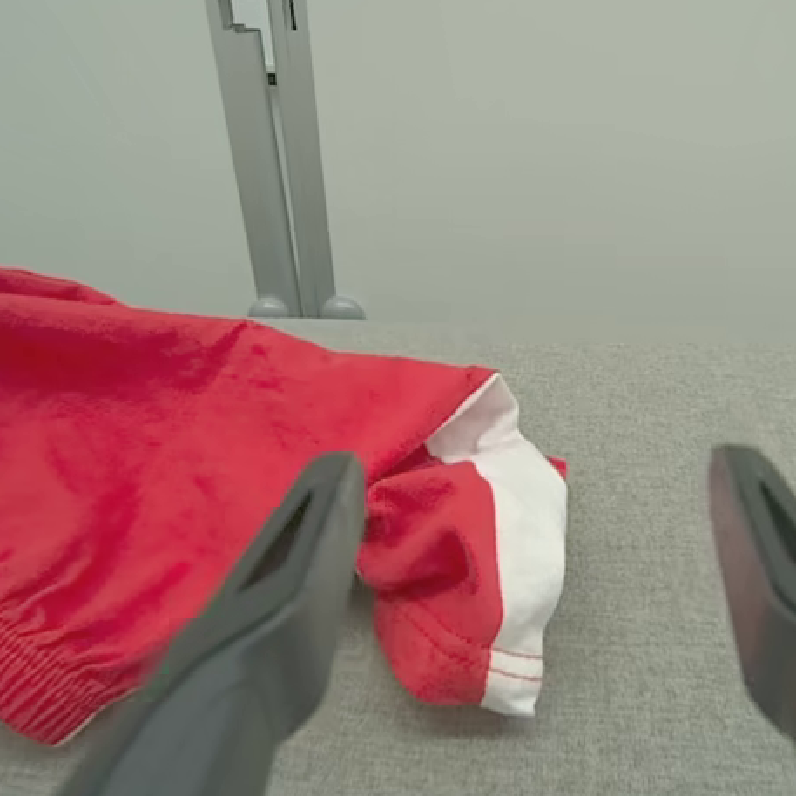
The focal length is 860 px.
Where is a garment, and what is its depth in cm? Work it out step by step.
Location: (42, 441)
Edges: (98, 710), (181, 316)
Span in the image = sqrt((181 - 98)^2 + (710 - 316)^2) = 403 px
True span ≈ 11.8 cm
Distance = focal length * true span / span in the image = 860 * 11.8 / 403 = 25.2 cm
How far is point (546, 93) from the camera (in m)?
0.693
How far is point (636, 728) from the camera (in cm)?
22.8
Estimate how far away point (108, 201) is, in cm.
74.8
